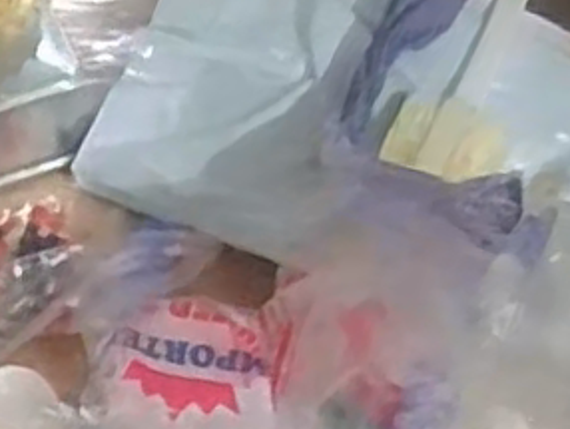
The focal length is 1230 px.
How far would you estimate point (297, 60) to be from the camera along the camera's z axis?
21.71 inches

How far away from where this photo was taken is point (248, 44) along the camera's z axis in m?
0.564

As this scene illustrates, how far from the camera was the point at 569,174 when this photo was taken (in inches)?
21.56

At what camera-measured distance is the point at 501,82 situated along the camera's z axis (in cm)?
56.9

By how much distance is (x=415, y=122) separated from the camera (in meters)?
0.528

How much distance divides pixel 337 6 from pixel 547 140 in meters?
0.111

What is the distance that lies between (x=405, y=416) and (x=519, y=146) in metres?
0.144

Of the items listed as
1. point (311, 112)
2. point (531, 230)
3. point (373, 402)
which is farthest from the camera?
point (311, 112)

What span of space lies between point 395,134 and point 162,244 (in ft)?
0.358

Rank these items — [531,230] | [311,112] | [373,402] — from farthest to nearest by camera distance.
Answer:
[311,112], [373,402], [531,230]

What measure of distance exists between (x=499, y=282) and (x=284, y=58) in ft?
0.629

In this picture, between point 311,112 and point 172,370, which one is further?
point 311,112

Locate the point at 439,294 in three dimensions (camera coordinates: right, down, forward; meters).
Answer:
(0.055, 0.029, 0.440)

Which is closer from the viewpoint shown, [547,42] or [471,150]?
[471,150]

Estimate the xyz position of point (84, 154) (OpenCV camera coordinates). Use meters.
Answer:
(-0.092, -0.027, 0.566)

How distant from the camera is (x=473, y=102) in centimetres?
55.9

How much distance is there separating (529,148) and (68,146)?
0.688 feet

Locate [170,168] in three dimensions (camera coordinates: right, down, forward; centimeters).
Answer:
(-5.1, -2.1, 55.2)

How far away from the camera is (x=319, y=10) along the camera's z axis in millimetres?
560

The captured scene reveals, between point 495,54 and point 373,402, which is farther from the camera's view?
point 495,54

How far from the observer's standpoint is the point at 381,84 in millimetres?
537

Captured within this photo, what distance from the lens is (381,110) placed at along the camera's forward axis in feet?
1.743
